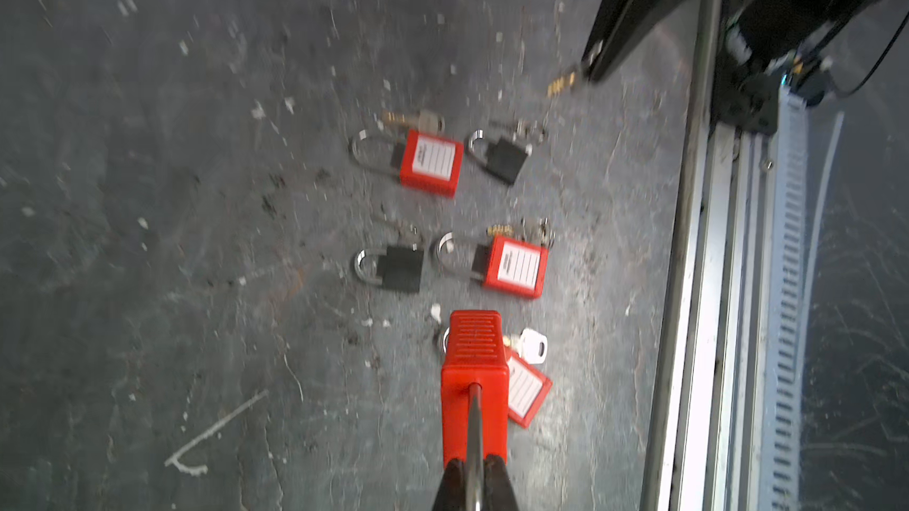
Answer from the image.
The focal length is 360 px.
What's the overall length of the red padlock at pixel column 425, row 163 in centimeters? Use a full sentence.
Along its longest axis, the red padlock at pixel column 425, row 163 measures 9.5 cm.
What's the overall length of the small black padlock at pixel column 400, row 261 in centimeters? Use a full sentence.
Along its longest axis, the small black padlock at pixel column 400, row 261 measures 5.5 cm.
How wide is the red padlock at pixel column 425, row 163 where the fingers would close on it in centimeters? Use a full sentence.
A gripper closing on the red padlock at pixel column 425, row 163 needs an opening of about 4.0 cm.
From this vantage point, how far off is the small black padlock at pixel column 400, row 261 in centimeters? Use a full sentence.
The z-distance from the camera to the small black padlock at pixel column 400, row 261 is 26.9 cm.
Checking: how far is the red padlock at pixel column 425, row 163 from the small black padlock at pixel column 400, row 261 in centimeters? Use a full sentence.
The real-world distance between the red padlock at pixel column 425, row 163 and the small black padlock at pixel column 400, row 261 is approximately 7.4 cm.
